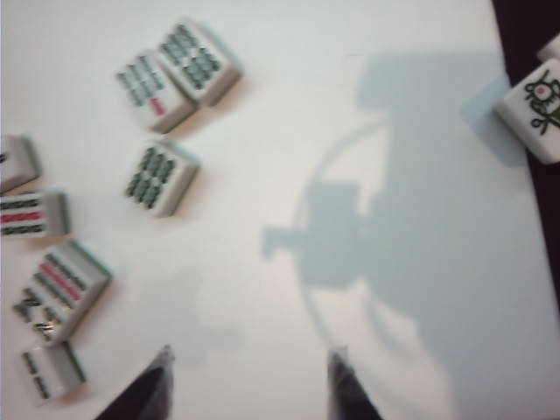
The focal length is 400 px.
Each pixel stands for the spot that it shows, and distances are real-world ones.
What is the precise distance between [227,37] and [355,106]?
0.311ft

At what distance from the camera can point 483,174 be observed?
0.758 ft

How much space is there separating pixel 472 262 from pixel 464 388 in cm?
7.8

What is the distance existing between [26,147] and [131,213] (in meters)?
0.099

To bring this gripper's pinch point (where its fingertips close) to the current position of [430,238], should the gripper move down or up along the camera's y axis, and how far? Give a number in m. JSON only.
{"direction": "up", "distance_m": 0.021}

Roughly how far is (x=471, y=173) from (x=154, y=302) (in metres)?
0.229

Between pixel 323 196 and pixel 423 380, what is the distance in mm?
130

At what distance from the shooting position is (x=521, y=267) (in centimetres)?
23.0

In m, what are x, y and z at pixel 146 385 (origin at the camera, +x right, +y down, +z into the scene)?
(-0.029, 0.036, 0.083)

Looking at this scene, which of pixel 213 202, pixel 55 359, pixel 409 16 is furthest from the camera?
pixel 55 359

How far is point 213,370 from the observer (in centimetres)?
28.2

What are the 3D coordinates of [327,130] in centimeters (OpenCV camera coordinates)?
(2.5, -5.0, 25.0)

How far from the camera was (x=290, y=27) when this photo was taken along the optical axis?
0.248m

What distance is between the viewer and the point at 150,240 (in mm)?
287

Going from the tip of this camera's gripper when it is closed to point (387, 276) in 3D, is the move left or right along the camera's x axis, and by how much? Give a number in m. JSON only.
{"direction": "right", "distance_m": 0.072}

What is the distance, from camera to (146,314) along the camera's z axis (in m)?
0.292

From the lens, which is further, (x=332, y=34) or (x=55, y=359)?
(x=55, y=359)

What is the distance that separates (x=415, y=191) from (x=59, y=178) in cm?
25.5

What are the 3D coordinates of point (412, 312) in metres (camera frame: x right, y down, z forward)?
(0.077, 0.063, 0.247)

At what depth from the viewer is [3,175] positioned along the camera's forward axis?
0.286 m

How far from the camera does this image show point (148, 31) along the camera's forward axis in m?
0.271

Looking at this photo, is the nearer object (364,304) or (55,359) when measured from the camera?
(364,304)

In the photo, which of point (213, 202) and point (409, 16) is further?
point (213, 202)

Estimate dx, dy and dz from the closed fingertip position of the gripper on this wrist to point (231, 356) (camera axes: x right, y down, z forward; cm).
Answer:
(-3.0, 6.4, 18.3)

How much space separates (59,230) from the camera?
0.292 m

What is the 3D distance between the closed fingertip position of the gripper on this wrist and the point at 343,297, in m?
0.169

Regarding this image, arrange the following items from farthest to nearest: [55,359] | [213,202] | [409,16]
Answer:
[55,359], [213,202], [409,16]
